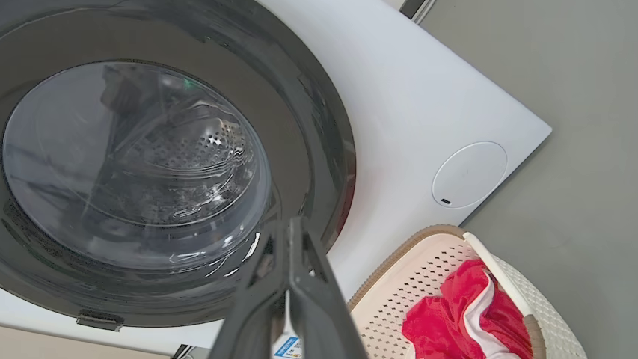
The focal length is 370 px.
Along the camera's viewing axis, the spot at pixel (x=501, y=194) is 59.4 centimetres out.
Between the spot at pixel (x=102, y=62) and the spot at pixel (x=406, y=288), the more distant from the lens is the spot at pixel (x=406, y=288).
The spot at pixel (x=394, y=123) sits 49.7 centimetres from the camera.
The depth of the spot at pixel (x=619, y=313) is 41.5 centimetres.
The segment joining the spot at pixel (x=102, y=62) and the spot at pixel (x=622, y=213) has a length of 59.7 centimetres.
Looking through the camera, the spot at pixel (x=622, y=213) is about 45.1 centimetres away.
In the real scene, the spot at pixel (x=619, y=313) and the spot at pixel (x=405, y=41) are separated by 38.4 centimetres, point to point.
